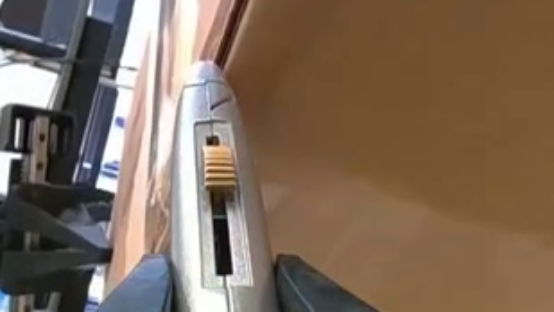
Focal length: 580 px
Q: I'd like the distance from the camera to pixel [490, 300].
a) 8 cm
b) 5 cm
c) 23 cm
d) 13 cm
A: c) 23 cm
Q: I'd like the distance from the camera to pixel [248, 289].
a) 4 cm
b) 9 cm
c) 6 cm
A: b) 9 cm
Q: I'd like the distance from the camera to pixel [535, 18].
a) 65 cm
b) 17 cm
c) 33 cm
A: b) 17 cm
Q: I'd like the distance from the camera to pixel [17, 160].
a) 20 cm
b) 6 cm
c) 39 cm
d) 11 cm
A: c) 39 cm
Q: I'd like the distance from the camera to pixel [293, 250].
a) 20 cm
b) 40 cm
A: a) 20 cm
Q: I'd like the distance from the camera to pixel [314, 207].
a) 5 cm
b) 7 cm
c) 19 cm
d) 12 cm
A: c) 19 cm
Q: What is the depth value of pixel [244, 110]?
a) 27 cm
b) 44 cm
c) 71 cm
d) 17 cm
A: d) 17 cm
